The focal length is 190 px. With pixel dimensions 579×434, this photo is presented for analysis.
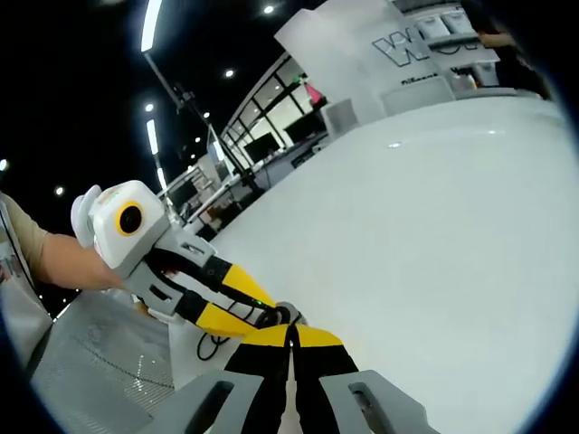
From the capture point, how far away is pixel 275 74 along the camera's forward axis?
8.536ft

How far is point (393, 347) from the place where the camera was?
3.44 inches

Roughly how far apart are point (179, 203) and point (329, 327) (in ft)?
12.19

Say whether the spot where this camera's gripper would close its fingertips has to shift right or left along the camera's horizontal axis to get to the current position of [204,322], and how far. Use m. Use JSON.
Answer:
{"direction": "left", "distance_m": 0.067}

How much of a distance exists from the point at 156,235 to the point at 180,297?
5.3 centimetres

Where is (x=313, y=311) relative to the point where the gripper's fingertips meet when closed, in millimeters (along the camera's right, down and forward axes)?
(14, 6, 24)

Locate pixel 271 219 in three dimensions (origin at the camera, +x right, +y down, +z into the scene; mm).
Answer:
(-42, -24, 410)

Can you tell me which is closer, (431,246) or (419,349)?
(419,349)

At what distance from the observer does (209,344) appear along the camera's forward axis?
176 millimetres

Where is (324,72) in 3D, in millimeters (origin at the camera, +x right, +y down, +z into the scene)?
(387, -1859, 1658)

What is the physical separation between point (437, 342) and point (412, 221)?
122 mm

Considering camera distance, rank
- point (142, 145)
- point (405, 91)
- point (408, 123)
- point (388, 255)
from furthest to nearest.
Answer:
point (142, 145), point (405, 91), point (408, 123), point (388, 255)

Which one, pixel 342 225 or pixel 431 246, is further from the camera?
pixel 342 225

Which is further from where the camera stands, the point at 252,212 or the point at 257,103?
the point at 257,103

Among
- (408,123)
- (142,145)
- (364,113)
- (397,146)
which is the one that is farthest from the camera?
(142,145)

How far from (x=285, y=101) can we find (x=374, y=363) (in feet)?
12.46

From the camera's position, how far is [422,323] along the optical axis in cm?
8.8

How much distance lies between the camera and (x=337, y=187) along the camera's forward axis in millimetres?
344

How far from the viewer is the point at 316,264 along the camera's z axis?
200 mm

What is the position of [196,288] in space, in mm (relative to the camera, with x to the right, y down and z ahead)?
(-184, 113, 328)

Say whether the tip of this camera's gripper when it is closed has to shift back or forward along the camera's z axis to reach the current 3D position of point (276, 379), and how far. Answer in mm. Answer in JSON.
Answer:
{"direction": "back", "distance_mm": 70}

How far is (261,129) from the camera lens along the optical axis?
3789mm

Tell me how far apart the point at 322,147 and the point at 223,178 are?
114.1 centimetres

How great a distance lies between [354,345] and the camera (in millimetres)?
104

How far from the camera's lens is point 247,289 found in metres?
0.14

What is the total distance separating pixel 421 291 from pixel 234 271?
5.63 inches

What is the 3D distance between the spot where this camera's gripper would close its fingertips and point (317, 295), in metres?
0.04
